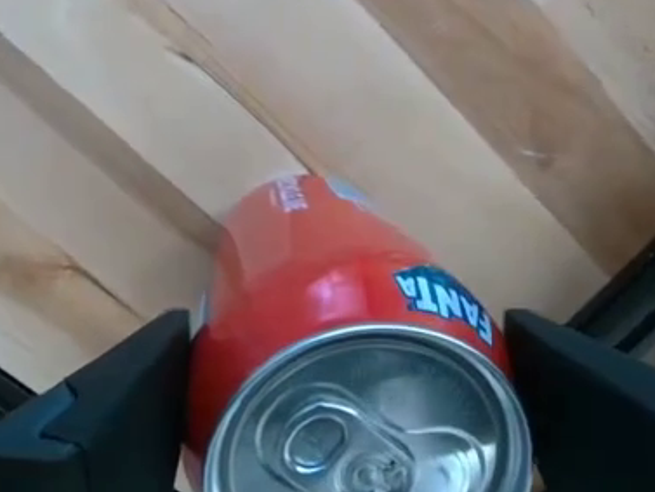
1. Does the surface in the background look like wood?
Yes, it does.
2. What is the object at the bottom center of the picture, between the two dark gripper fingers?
It is a red Fanta drink can with a silver top.
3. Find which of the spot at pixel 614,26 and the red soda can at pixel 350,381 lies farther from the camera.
the spot at pixel 614,26
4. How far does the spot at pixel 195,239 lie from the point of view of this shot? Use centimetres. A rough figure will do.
around 19 centimetres
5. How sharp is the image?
The image is somewhat soft and slightly blurry.
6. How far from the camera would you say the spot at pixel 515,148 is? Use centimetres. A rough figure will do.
around 20 centimetres
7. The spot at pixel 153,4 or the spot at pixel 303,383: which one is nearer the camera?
the spot at pixel 303,383
